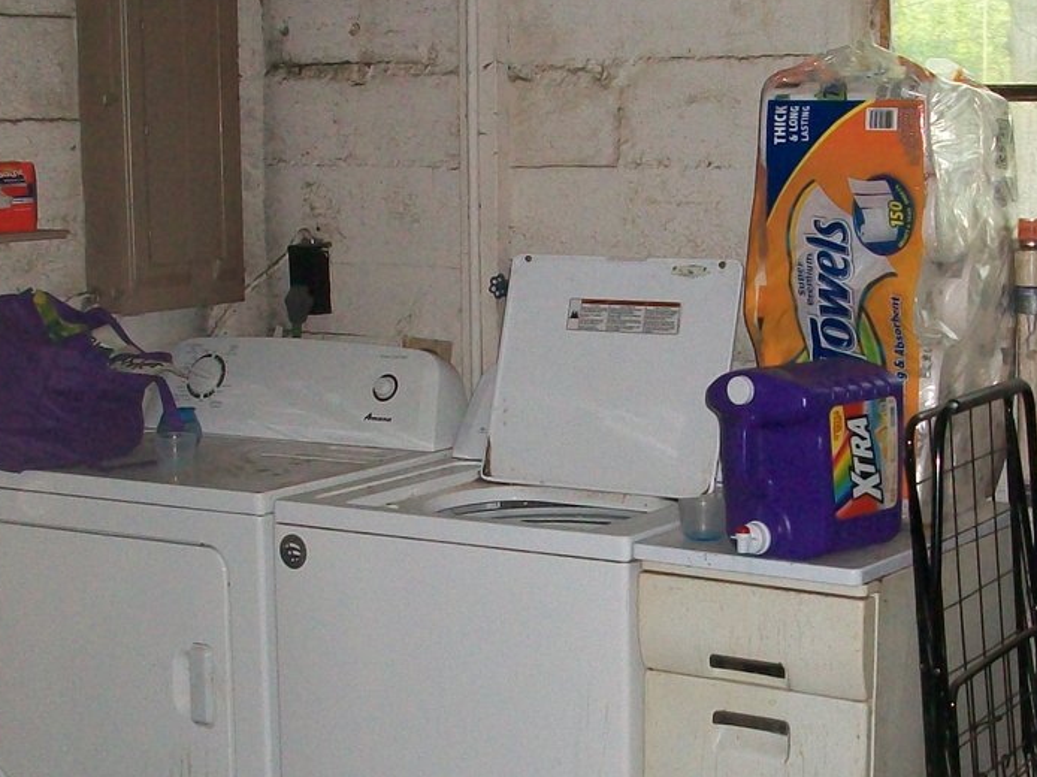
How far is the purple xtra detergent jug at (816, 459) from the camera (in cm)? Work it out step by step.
Endpoints: (806, 362), (806, 560)
True size ≈ 30.7 cm
Size in pixels = 560 − 362 = 198 px
Focal length ≈ 2220 px
Distance = focal length × true size ÷ size in pixels = 2220 × 30.7 ÷ 198 = 344.2 cm
